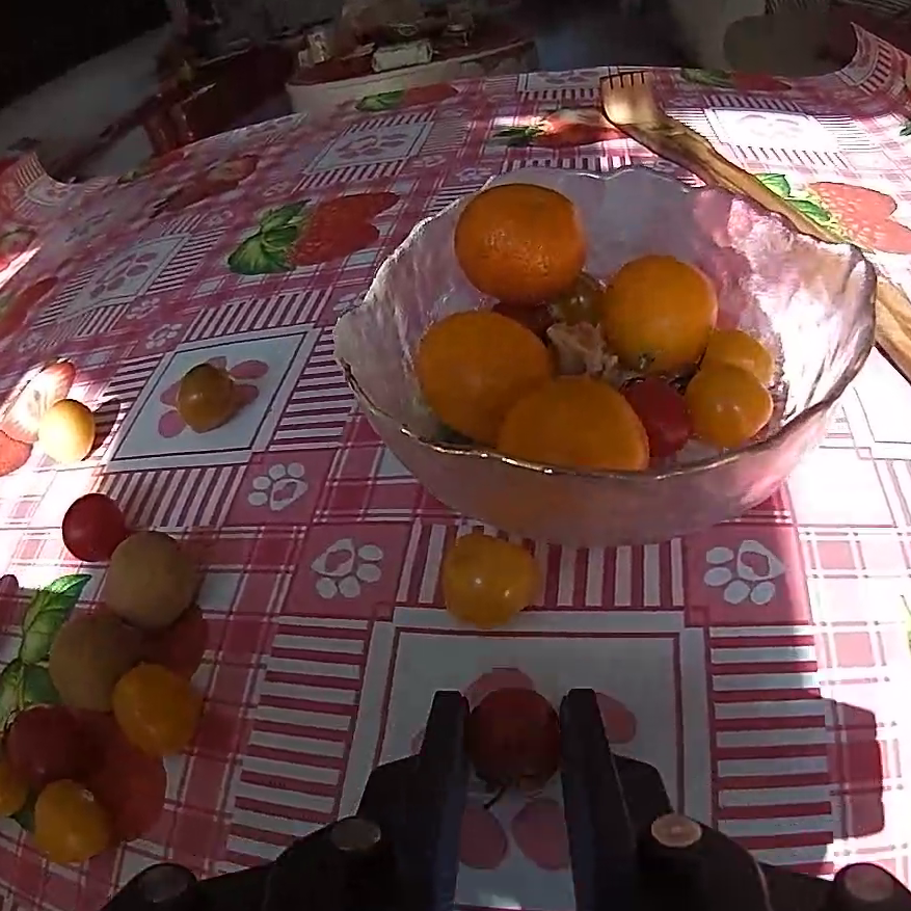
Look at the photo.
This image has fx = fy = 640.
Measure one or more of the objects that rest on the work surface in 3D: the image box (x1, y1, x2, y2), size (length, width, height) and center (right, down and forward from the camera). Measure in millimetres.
1. brown round fruit: [49, 611, 143, 712]; [22, 21, 21]; [-90, 51, 138] mm
2. brown round fruit: [103, 532, 199, 631]; [21, 21, 21]; [-79, 33, 152] mm

